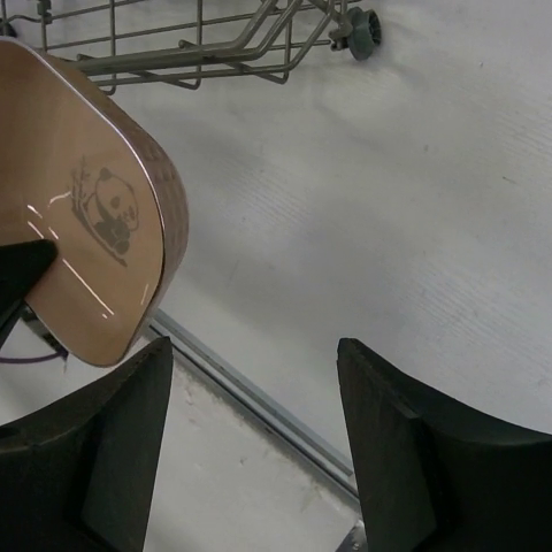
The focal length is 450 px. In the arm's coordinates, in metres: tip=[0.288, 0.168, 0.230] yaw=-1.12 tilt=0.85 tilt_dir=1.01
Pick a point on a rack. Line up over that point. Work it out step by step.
Rack: pixel (359, 27)
Where the gripper would land: (417, 267)
Error right in the image: about -0.038 m
Error up in the image: about 0.173 m
Image right, in the arm's axes = (cos(yaw), sin(yaw)) = (cos(-1.12), sin(-1.12)) = (0.436, -0.900)
Image up, in the arm's axes = (-sin(yaw), cos(yaw)) = (0.900, 0.436)
Move = error right * image right + error up * image up = -0.038 * (0.436, -0.900) + 0.173 * (0.900, 0.436) = (0.139, 0.110) m
Goal = tip + move = (0.288, 0.168) + (0.139, 0.110) = (0.427, 0.278) m
Length of the move = sqrt(0.139^2 + 0.110^2) = 0.177 m
Lined up to begin with (within 0.02 m)? 0.177 >= 0.02, so no
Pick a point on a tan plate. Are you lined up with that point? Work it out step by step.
Tan plate: pixel (58, 207)
Where the gripper would land: (417, 267)
Error right in the image: about -0.163 m
Error up in the image: about 0.049 m
Image right, in the arm's axes = (cos(yaw), sin(yaw)) = (cos(-1.12), sin(-1.12)) = (0.436, -0.900)
Image up, in the arm's axes = (-sin(yaw), cos(yaw)) = (0.900, 0.436)
Move = error right * image right + error up * image up = -0.163 * (0.436, -0.900) + 0.049 * (0.900, 0.436) = (-0.027, 0.168) m
Goal = tip + move = (0.288, 0.168) + (-0.027, 0.168) = (0.261, 0.336) m
Length of the move = sqrt((-0.027)^2 + 0.168^2) = 0.170 m
Lined up (within 0.02 m)? 0.170 >= 0.02, so no
